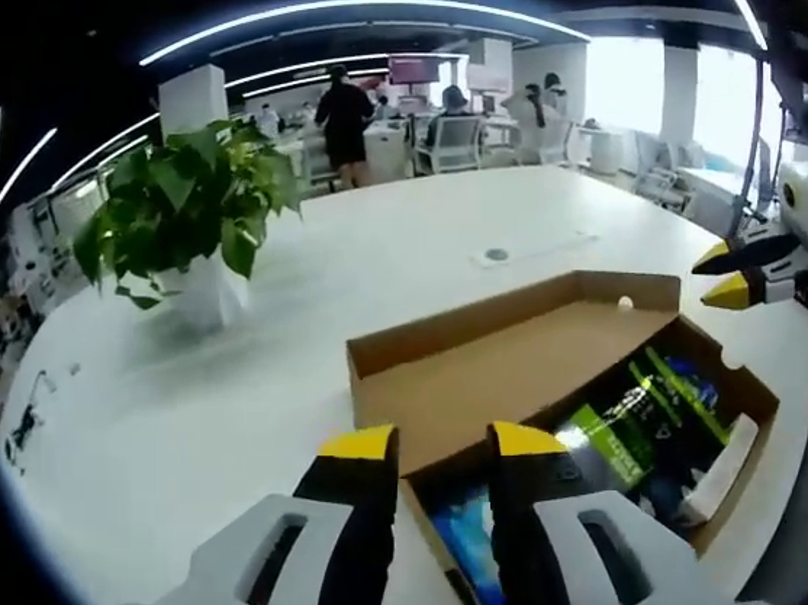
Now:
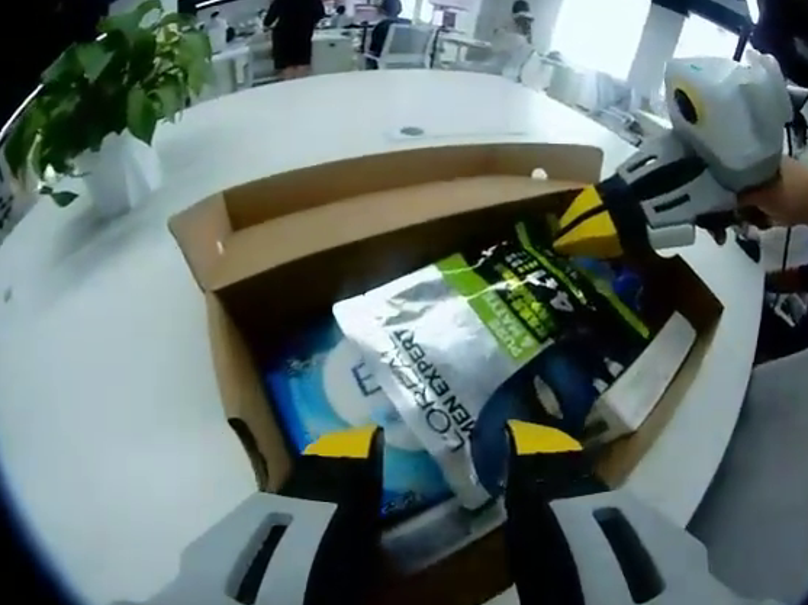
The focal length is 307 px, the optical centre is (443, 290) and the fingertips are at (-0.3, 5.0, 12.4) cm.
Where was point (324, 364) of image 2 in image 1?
[480, 508]
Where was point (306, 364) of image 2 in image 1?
[464, 508]
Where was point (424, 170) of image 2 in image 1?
[522, 309]
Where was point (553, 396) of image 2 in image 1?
[650, 504]
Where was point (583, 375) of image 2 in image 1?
[674, 485]
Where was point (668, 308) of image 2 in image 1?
[737, 408]
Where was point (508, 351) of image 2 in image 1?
[623, 481]
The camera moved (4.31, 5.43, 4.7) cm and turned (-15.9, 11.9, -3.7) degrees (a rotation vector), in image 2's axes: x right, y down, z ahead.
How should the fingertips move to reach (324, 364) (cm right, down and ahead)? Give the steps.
In image 1: (480, 508)
Lens distortion: too large to triangulate
Depth by eye ~ 15.1 cm
Right of the camera ~ -6.4 cm
Down from the camera ~ 4.0 cm
From the fingertips = (right, down, depth) - fingertips = (-6.4, 4.0, 15.1) - (-0.3, 5.0, 12.4) = (-6.1, -1.0, 2.7) cm
Between the fingers? no
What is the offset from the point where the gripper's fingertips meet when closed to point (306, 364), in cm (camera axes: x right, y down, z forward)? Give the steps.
In image 1: (464, 508)
Lens distortion: too large to triangulate
Depth by eye ~ 15.1 cm
Right of the camera ~ -7.4 cm
Down from the camera ~ 4.0 cm
From the fingertips = (right, down, depth) - fingertips = (-7.4, 4.0, 15.1) - (-0.3, 5.0, 12.4) = (-7.1, -1.0, 2.7) cm
Between the fingers? no
